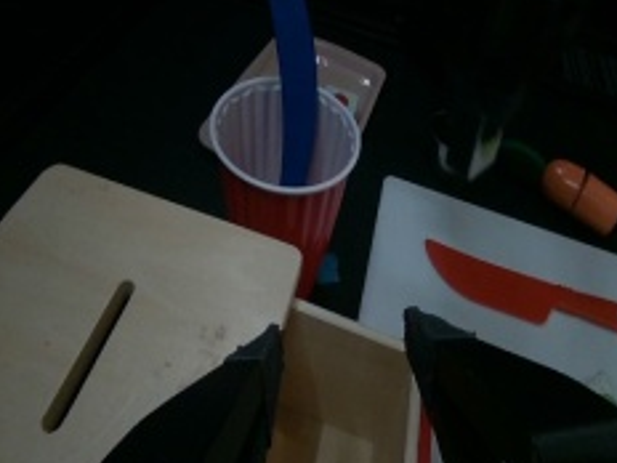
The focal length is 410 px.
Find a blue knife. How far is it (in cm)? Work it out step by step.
Location: (296, 59)
Edges: (279, 79), (314, 77)
Span in pixels = √((314 − 279)² + (79 − 77)²) = 35 px
Physical span ≈ 2.2 cm
Distance = focal length × physical span / span in pixels = 410 × 2.2 / 35 = 25.8 cm
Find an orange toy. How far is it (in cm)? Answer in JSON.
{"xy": [586, 187], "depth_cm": 36.6}
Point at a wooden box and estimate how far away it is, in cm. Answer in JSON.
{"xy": [155, 325], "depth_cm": 16.7}
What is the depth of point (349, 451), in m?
0.241
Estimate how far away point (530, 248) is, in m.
0.356
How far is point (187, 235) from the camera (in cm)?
19.2
